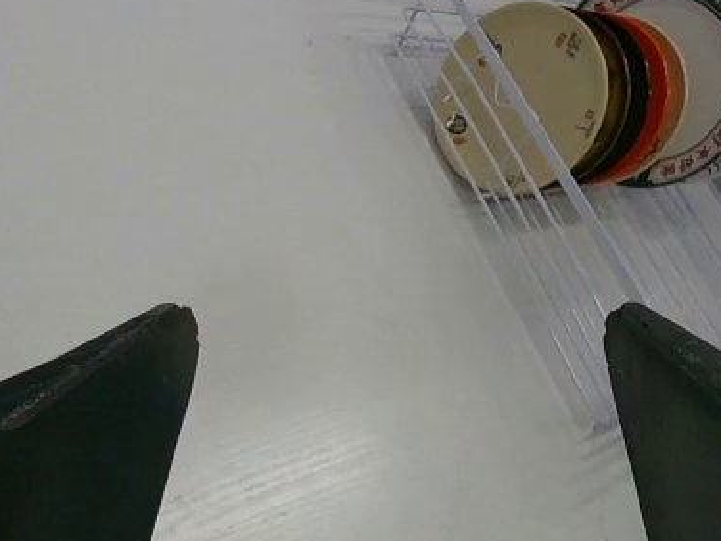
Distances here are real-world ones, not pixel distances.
range the spot at pixel (66,43) to the spot at pixel (626,363):
18.3 inches
depth at the spot at pixel (700,64):
23.4 inches
the spot at pixel (432,6) distance from the spot at pixel (186,202):
14.9 inches
more distant of the spot at pixel (626,363) / the spot at pixel (39,12):
The spot at pixel (39,12)
shallower of the spot at pixel (33,150) and the spot at pixel (432,6):
The spot at pixel (33,150)
camera depth of the spot at pixel (66,43):
19.5 inches
the spot at pixel (186,202) depth estimate:
18.7 inches
